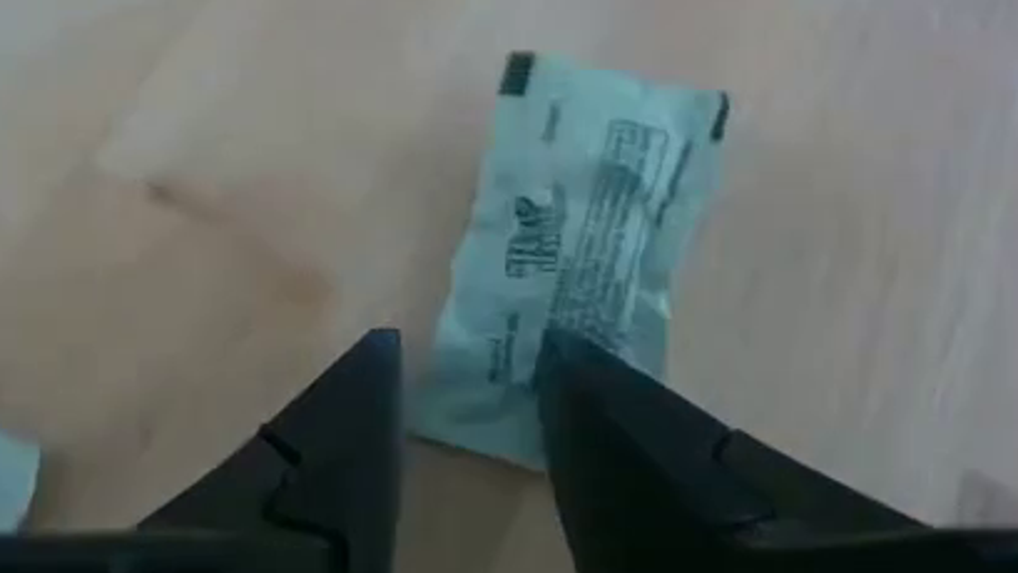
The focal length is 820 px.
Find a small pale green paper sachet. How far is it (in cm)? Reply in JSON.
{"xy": [596, 185], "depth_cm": 11.4}
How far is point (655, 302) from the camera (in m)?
0.112
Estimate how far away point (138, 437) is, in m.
0.107
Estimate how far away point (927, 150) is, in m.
0.127
